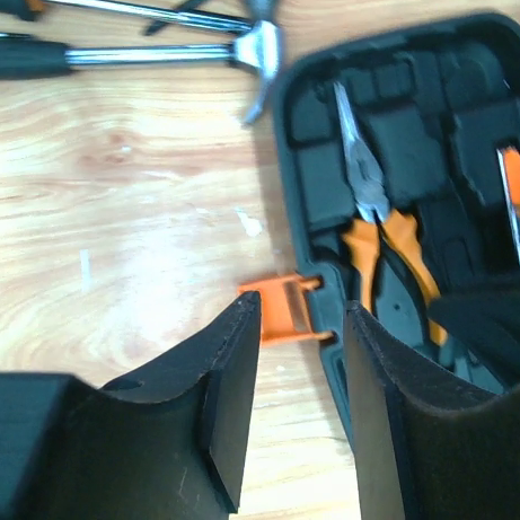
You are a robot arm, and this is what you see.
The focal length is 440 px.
Input: How far left or right should I steer the arm to line up with the black tool case at x=447, y=91?
1) right by 3 inches
2) left by 3 inches
Output: 1
Input: Does the pliers at x=379, y=220 appear on the left or right relative to the tool tip?
1) left
2) right
Output: 2
Input: Is the screwdriver at x=510, y=156 to the gripper's left or to its right?
1) right
2) left
Output: 1
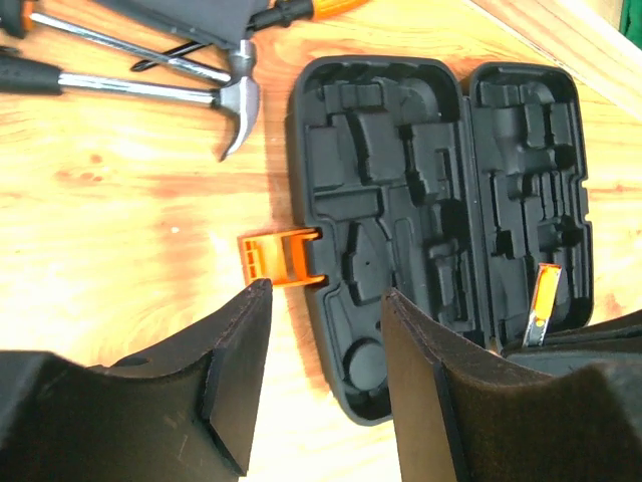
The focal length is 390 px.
Input: How far left or right should I steer the arm to line up with the tool case at x=437, y=193?
1) right by 3 inches
2) left by 3 inches
Output: 1
